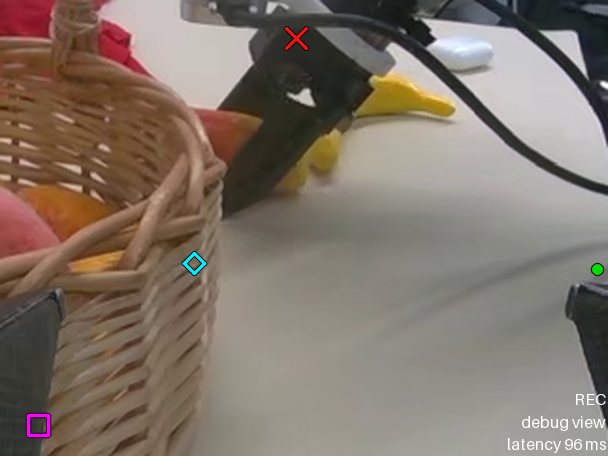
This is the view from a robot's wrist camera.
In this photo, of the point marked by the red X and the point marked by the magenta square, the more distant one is the point marked by the red X.
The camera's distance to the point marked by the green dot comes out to 40.5 centimetres.
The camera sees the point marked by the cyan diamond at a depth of 22.1 centimetres.
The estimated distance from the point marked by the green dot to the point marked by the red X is 19.9 centimetres.
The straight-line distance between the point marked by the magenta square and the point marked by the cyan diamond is 13.4 centimetres.
